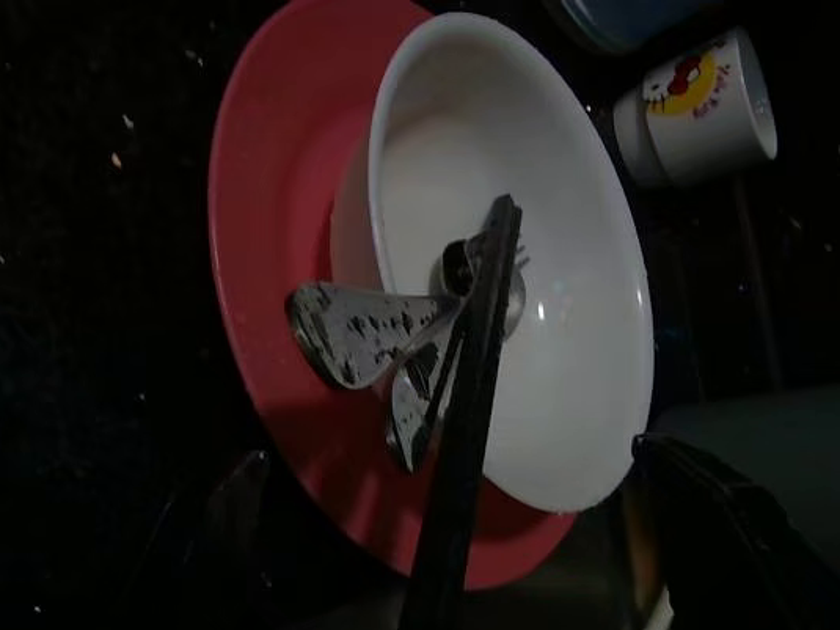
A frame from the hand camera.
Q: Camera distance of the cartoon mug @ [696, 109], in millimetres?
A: 392 millimetres
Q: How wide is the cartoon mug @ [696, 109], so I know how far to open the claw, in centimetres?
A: 8.0 centimetres
